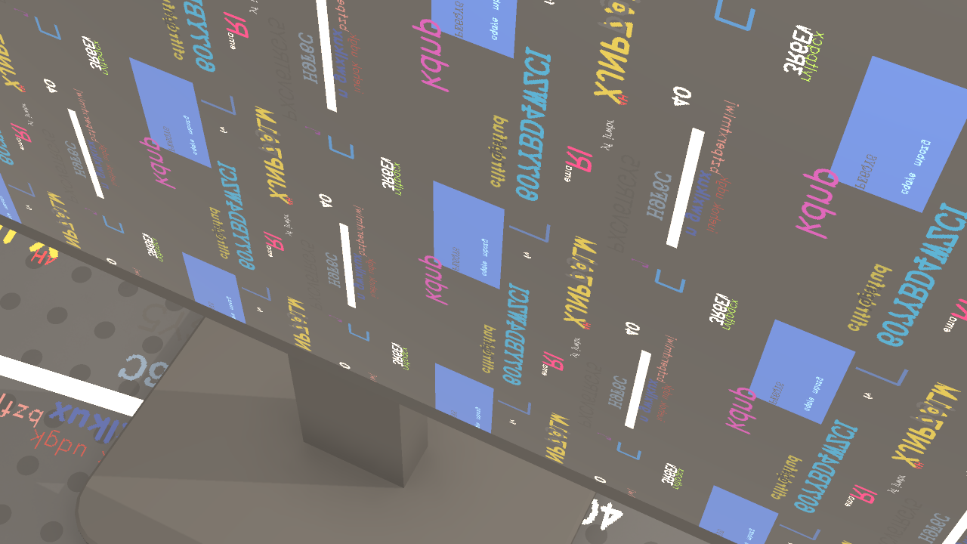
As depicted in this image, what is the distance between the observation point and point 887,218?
359mm

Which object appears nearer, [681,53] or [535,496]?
[681,53]

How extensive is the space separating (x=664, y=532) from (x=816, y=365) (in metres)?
0.267

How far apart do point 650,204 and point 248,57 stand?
0.438ft

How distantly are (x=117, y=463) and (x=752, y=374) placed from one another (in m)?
0.353

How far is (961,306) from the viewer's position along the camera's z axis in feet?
1.219

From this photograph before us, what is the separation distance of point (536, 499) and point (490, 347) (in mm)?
183

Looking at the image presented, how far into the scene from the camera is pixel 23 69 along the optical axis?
504 millimetres

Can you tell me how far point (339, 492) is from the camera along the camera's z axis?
0.667 m

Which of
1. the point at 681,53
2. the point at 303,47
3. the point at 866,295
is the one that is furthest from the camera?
the point at 303,47

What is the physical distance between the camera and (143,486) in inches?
26.24

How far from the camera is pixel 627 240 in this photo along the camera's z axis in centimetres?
41.7

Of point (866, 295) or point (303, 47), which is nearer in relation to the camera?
point (866, 295)

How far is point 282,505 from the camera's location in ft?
2.174

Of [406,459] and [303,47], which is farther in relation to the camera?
[406,459]

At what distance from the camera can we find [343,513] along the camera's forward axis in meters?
0.661

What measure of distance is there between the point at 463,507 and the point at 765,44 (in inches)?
14.92

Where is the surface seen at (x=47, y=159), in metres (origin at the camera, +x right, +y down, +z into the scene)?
(-0.171, -0.044, 0.550)

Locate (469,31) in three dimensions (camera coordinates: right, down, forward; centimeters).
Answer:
(-0.4, -6.5, 37.7)

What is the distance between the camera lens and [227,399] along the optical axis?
2.275 feet

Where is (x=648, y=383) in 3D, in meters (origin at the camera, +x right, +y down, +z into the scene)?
(0.056, 0.038, 0.474)

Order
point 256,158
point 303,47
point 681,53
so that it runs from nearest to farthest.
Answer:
point 681,53, point 303,47, point 256,158

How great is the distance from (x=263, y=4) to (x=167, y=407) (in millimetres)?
329
